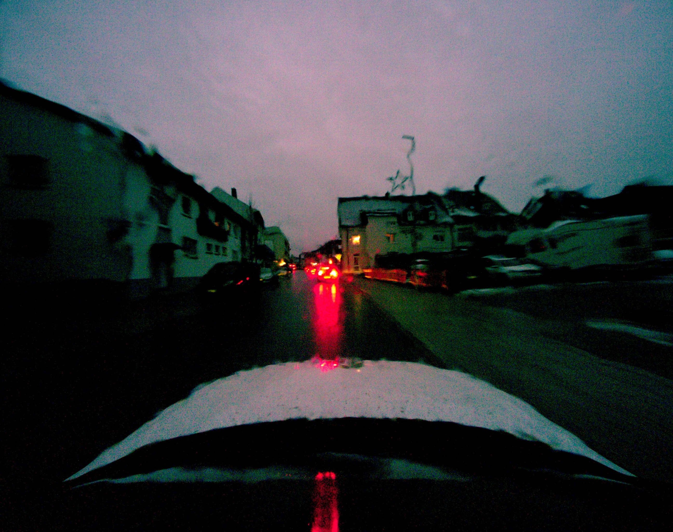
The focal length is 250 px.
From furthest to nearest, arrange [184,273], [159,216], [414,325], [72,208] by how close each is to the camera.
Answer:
[184,273] > [159,216] > [72,208] > [414,325]

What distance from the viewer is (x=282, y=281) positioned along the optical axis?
1528 inches

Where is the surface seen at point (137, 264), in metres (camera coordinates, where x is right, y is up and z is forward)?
(-9.99, 0.00, 12.33)

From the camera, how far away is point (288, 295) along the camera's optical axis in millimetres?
12749

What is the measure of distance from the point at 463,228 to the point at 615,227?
2728 centimetres

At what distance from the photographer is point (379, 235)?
1371 inches

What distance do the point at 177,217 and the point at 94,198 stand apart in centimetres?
508

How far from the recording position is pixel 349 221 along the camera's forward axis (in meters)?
35.7

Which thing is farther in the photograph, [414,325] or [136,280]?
[136,280]

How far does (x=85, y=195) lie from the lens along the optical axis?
36.6ft

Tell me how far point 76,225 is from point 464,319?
15.8 m

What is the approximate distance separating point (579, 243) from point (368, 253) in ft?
77.7

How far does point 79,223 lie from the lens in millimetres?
11130

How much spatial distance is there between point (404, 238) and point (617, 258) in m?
24.9

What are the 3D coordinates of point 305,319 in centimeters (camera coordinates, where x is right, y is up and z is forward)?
(-100, -155, 712)

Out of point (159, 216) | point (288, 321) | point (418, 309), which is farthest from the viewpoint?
point (159, 216)

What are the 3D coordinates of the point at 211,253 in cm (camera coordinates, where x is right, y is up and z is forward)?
(-1097, 89, 2134)

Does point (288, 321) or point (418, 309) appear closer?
point (288, 321)

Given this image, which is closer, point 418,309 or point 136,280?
point 418,309

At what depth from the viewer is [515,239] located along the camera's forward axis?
16.1 m

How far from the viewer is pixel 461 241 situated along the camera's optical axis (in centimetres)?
3717

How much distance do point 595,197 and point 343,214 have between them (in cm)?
3202

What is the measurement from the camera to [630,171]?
536cm
